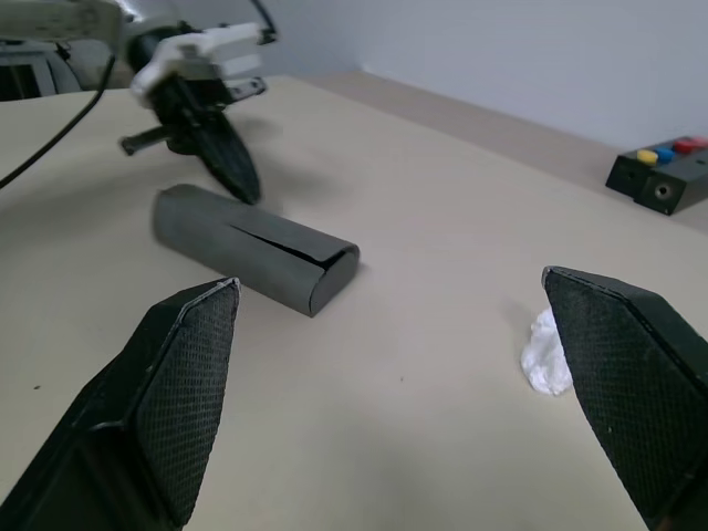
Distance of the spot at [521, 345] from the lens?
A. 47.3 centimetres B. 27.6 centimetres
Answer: B
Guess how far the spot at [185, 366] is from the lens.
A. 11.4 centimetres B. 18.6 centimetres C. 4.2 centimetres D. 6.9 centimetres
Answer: D
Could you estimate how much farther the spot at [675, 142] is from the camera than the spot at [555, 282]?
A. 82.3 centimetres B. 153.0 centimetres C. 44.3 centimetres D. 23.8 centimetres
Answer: C
